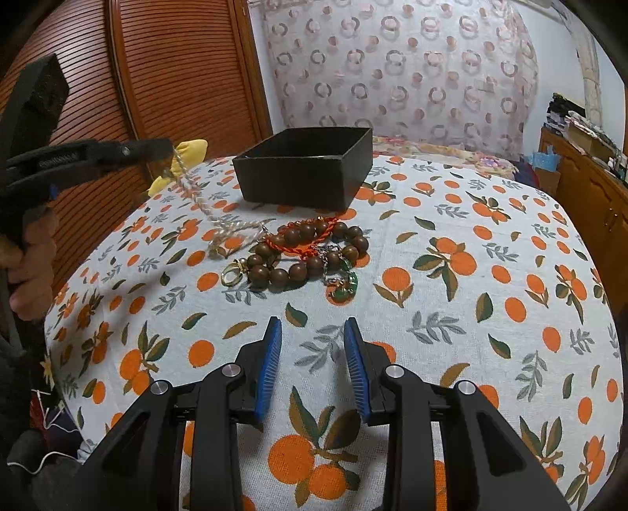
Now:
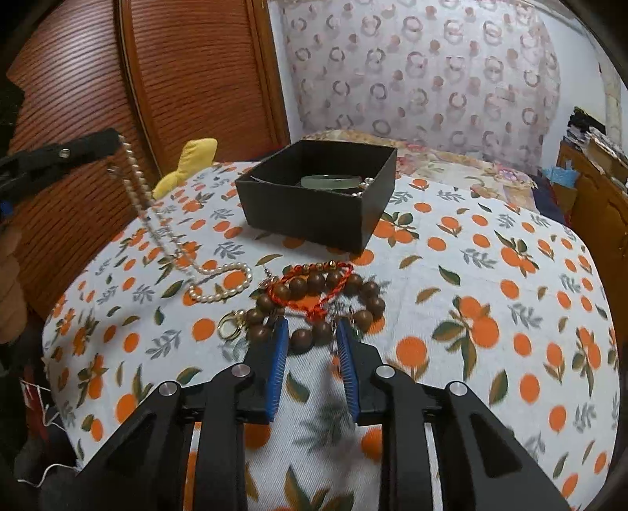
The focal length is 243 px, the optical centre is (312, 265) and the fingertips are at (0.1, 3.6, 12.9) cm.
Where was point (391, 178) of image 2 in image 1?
[368, 152]
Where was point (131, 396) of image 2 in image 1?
[137, 351]
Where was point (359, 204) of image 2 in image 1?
[340, 164]
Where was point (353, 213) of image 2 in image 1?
[334, 173]
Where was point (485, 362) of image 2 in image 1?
[466, 286]
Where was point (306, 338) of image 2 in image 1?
[301, 271]
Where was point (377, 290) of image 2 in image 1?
[361, 232]
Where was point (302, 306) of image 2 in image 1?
[296, 250]
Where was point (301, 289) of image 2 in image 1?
[294, 238]
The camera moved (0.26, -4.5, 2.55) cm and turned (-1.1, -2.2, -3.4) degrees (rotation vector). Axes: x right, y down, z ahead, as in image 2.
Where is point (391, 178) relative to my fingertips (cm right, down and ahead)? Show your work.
In image 1: (368, 152)
Lens distortion: too large to triangulate
Estimated depth ~ 23.9 cm
Right of the camera ~ 8.5 cm
Down from the camera ~ -9.4 cm
From the fingertips = (right, down, depth) - fingertips = (8.5, -9.4, 23.9) - (0.1, 3.6, 12.9) = (8.4, -13.0, 11.0) cm
Would the fingertips close on that exact spot? no
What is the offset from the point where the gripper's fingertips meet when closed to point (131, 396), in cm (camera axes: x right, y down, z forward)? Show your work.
In image 1: (137, 351)
Lens distortion: too large to triangulate
Estimated depth ~ 12.8 cm
Right of the camera ~ -14.1 cm
Down from the camera ~ 10.2 cm
From the fingertips = (right, down, depth) - fingertips = (-14.1, 10.2, 12.8) - (0.1, 3.6, 12.9) = (-14.2, 6.6, -0.1) cm
Would the fingertips close on that exact spot? no
